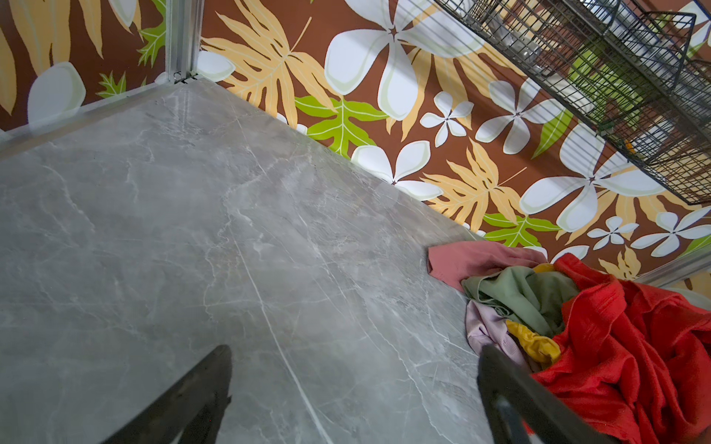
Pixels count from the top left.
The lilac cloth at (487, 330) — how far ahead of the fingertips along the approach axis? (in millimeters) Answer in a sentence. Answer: The axial distance from the jaws to the lilac cloth at (487, 330) is 196 millimeters.
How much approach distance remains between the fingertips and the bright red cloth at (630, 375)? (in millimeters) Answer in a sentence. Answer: In the gripper's forward direction, the gap from the tips to the bright red cloth at (630, 375) measures 105 millimeters.
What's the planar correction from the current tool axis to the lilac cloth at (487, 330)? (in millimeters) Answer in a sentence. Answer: The alignment correction needed for the lilac cloth at (487, 330) in the end effector's frame is 200 millimeters right and 214 millimeters down.
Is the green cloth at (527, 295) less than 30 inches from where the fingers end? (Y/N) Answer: Y
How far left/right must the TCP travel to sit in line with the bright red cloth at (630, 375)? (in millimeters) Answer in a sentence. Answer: The lateral shift required before the jaws line up with the bright red cloth at (630, 375) is 302 millimeters right.
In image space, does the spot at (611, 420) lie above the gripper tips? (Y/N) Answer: N.
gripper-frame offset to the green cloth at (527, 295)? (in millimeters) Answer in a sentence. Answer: Using the gripper's own axes, the move from the fingertips to the green cloth at (527, 295) is 270 millimeters right, 181 millimeters down and 229 millimeters forward.
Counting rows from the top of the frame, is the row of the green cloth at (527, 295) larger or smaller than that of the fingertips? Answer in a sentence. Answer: The row number is smaller for the green cloth at (527, 295).
